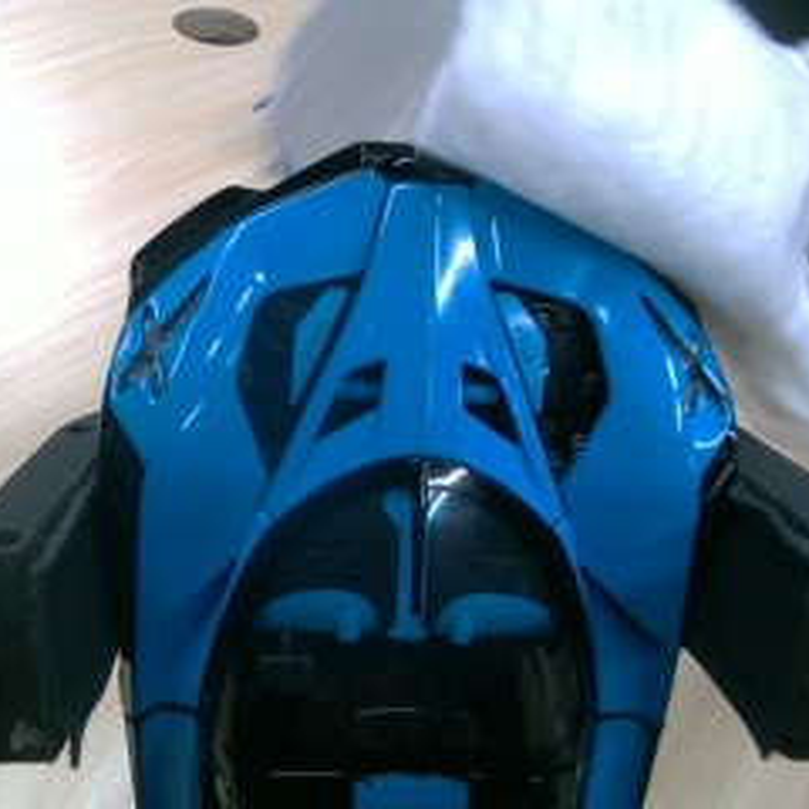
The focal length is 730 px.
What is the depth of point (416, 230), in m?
0.07
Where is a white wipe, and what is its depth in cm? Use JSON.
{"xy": [632, 109], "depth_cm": 7.1}
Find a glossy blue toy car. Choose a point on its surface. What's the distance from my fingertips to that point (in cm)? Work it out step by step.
Where the fingertips would meet: pixel (383, 453), depth ≈ 11.4 cm
Glossy blue toy car: pixel (416, 412), depth ≈ 6.8 cm
Forward = object depth - fingertip depth = 6.8 - 11.4 = -4.6 cm
Right of the fingertips ≈ -0.1 cm
Down from the fingertips ≈ -0.7 cm
Total distance = √(forward² + right² + down²) = √((-4.6)² + (-0.1)² + (-0.7)²) = 4.7 cm
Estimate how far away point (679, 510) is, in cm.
7.2
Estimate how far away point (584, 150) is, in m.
0.07
